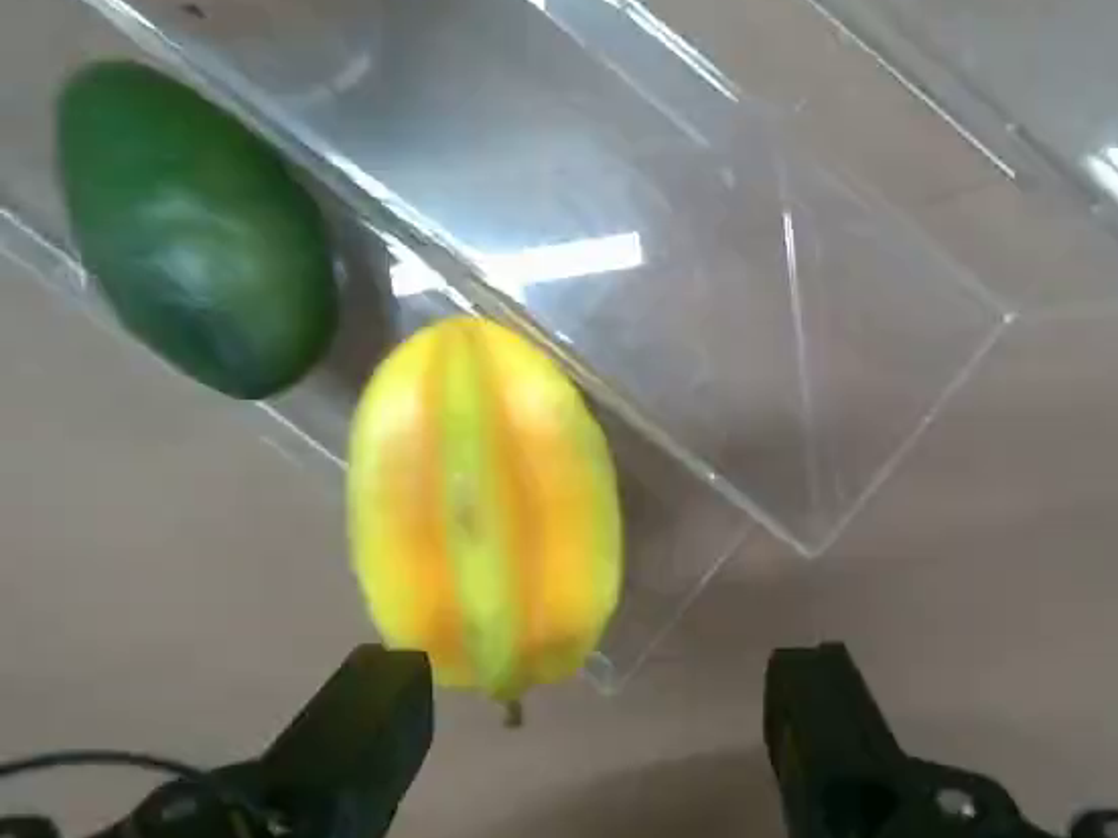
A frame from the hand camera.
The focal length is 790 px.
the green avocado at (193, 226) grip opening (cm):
5.6
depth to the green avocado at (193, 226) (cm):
18.5
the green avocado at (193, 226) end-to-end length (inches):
3.7
